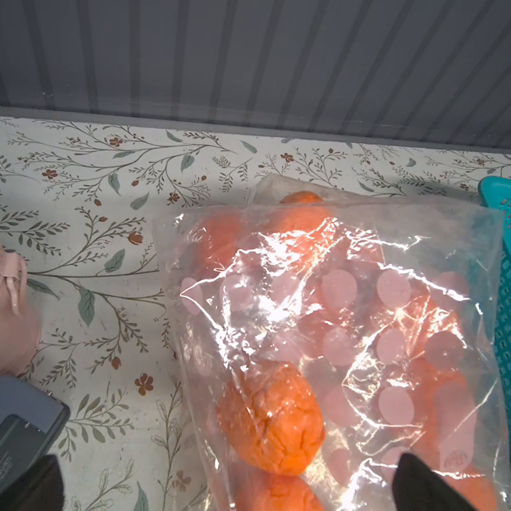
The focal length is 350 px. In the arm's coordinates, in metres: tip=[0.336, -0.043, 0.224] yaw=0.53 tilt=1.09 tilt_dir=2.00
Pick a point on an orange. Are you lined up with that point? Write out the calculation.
Orange: at (269, 412)
Where the gripper would land if lowered vertically: (172, 510)
Error right in the picture ≈ 0.041 m
Error up in the picture ≈ 0.038 m
Picture right, in the arm's axes = (cos(yaw), sin(yaw)) = (cos(0.53), sin(0.53)) = (0.863, 0.506)
Picture up, in the arm's axes = (-sin(yaw), cos(yaw)) = (-0.506, 0.863)
Move = error right × picture right + error up × picture up = 0.041 × (0.863, 0.506) + 0.038 × (-0.506, 0.863) = (0.016, 0.054) m
New position = tip + move = (0.336, -0.043) + (0.016, 0.054) = (0.352, 0.011) m
Length of the move = √(0.016² + 0.054²) = 0.056 m
Lined up (within 0.02 m)? 0.056 ≥ 0.02, so no
